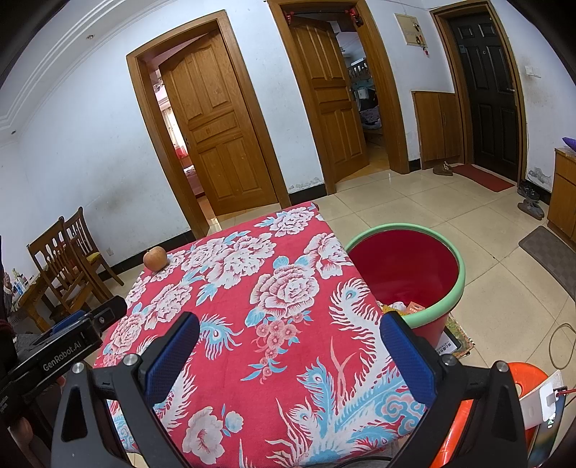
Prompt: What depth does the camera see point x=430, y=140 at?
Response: 1.82 metres

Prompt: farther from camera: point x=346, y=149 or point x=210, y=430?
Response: point x=346, y=149

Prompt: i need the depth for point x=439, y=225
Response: 1.19 metres

